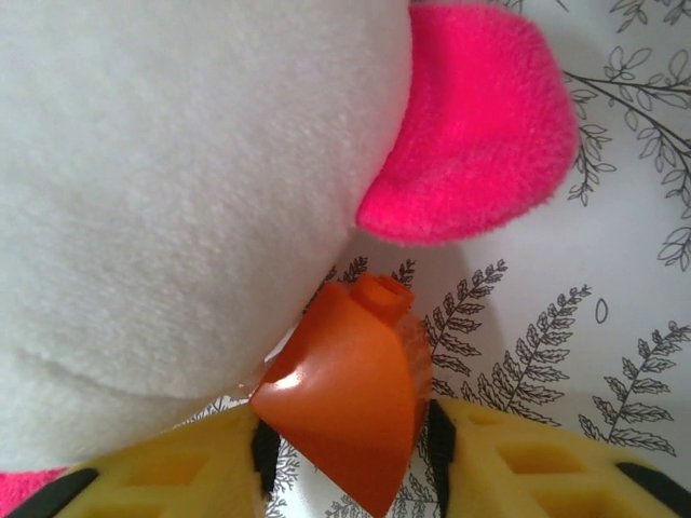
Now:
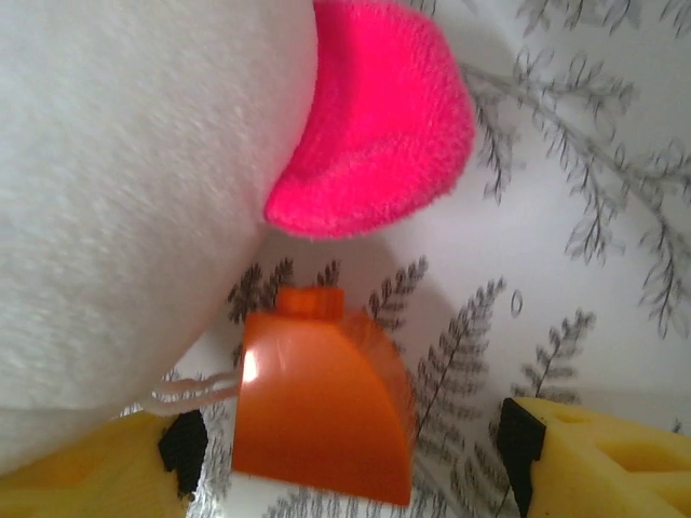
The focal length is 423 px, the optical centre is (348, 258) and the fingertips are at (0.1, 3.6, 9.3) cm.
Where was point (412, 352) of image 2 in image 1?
[487, 356]
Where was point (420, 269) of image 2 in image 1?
[498, 271]
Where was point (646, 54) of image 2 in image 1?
out of view
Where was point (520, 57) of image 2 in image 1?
[613, 56]
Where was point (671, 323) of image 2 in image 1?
out of view
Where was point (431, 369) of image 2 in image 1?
[506, 374]
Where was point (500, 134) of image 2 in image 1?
[588, 134]
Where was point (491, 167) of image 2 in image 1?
[578, 169]
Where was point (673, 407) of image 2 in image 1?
out of view
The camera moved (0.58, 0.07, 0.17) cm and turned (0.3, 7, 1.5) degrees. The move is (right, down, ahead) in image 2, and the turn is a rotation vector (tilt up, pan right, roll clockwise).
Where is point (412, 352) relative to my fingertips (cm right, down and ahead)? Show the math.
Match in image 1: (487, 356)
Lens distortion: small
With the camera's turn undone = (487, 356) rotated by (-0.3, -7, -1.5) degrees = (434, 352)
Disparity in x = 434 - 412 = 22 px
Pixels from centre = 434 - 348 = 86 px
Depth = (focal length * move right - pixels from centre * move ahead) / disparity = (423 * 0.58 - 86 * 0.17) / 22 = (245.34 - 14.62) / 22 = 230.72 / 22 = 10.5 cm
Right of the camera = (x - centre x) * depth / focal length = (412 - 348) * 10.5 / 423 = 1.6 cm
Down from the camera = (y - centre y) * depth / focal length = (352 - 258) * 10.5 / 423 = 2.3 cm
From the fingertips = (right, down, depth) - fingertips = (1.6, 2.3, 10.5) - (0.1, 3.6, 9.3) = (1.5, -1.3, 1.2) cm
If I closed now, would that point be between the fingertips? no
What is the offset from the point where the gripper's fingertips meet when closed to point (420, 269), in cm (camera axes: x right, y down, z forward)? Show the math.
Match in image 1: (498, 271)
Lens distortion: small
With the camera's turn undone = (498, 271) rotated by (-0.3, -7, -1.5) degrees = (442, 270)
Disparity in x = 442 - 420 = 22 px
Pixels from centre = 442 - 348 = 94 px
Depth = (focal length * move right - pixels from centre * move ahead) / disparity = (423 * 0.58 - 94 * 0.17) / 22 = (245.34 - 15.98) / 22 = 229.36 / 22 = 10.4 cm
Right of the camera = (x - centre x) * depth / focal length = (420 - 348) * 10.4 / 423 = 1.8 cm
Down from the camera = (y - centre y) * depth / focal length = (269 - 258) * 10.4 / 423 = 0.3 cm
From the fingertips = (right, down, depth) - fingertips = (1.8, 0.3, 10.4) - (0.1, 3.6, 9.3) = (1.7, -3.3, 1.1) cm
If I closed now, would that point be between the fingertips? no
